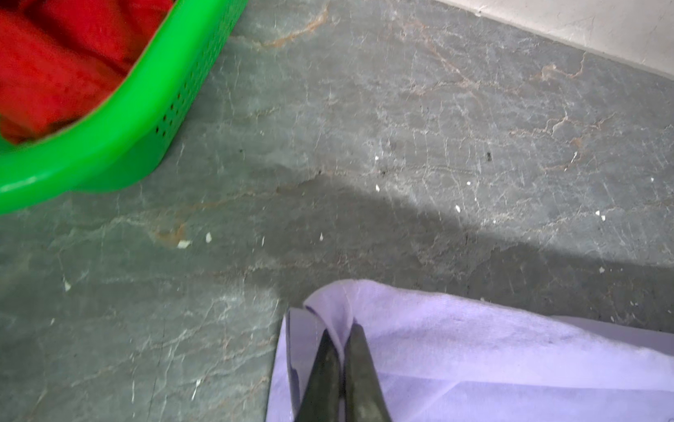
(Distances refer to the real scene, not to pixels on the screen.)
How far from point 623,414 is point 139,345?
0.326 meters

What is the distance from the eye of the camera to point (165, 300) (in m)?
0.166

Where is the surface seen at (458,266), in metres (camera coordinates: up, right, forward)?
(-0.040, 0.095, 0.215)

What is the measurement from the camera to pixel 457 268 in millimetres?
215

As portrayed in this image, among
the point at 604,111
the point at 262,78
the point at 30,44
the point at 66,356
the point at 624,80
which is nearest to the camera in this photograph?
the point at 30,44

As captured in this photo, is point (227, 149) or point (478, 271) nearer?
point (227, 149)

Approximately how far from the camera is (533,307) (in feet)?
0.728

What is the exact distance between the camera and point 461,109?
258 millimetres

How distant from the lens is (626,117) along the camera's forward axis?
1.050ft

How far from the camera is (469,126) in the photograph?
0.255 m

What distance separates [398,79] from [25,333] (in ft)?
0.971

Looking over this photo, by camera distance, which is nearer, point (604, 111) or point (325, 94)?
point (325, 94)

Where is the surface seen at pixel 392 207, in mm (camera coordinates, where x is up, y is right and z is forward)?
(4, 44, 215)

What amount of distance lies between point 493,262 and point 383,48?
0.206 meters

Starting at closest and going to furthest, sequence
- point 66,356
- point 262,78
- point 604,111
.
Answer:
point 66,356 → point 262,78 → point 604,111

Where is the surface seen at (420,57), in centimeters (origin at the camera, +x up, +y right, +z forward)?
(14.4, 8.3, 26.3)

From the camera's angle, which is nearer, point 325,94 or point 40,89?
point 40,89

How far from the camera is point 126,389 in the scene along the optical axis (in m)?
0.153

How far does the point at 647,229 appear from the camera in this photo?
277mm

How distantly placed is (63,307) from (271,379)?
118mm

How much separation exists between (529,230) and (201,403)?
272 mm

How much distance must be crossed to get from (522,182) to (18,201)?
0.320 m

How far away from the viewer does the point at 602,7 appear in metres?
0.331
